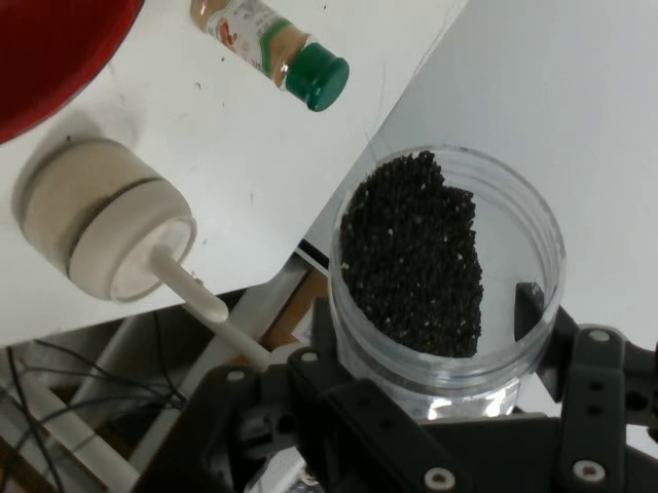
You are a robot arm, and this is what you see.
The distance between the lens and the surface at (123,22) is 26.2 cm.
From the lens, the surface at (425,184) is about 18.5 cm away.
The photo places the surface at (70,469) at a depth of 149.9 cm.
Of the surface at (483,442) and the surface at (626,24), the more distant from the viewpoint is the surface at (626,24).
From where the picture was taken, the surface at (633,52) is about 87.9 cm away.
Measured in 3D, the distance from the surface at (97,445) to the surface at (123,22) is 75.8 cm.
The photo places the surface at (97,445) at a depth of 87.7 cm.
